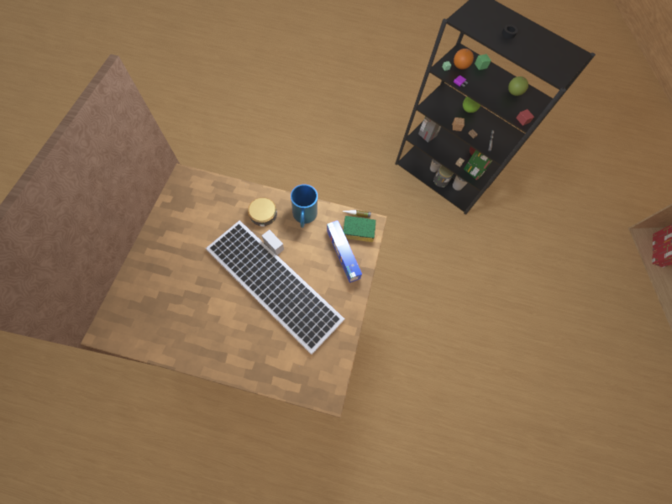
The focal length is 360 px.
- Tell which is farther away: the box at (343, 251) or the spot at pixel (553, 39).
- The spot at pixel (553, 39).
- How far back from the lens is the can at (262, 212)?
- 1076 mm.
- Tell me the distance between the mug at (304, 199) and the keyboard at (275, 286).
- 293 mm.
- When you look at this photo, can you tell me which of the two, the spot at pixel (270, 280) or the spot at pixel (182, 503), is positioned farther away from the camera that took it?
- The spot at pixel (182, 503).
- Estimate the camera's range to the keyboard at (275, 286).
- 1007 mm.
- What's the camera depth reading for the spot at pixel (266, 271)?
- 1023 mm.
- Kindly provide the distance between the box at (343, 251) and the can at (262, 212).
- 274 mm.
